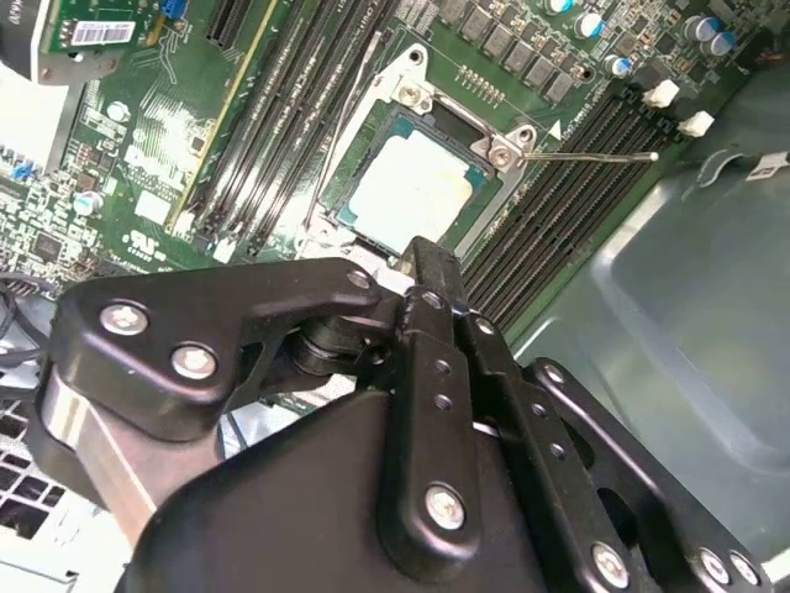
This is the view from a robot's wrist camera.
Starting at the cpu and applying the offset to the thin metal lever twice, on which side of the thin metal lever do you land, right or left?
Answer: Right
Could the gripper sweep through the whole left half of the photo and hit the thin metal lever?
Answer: No
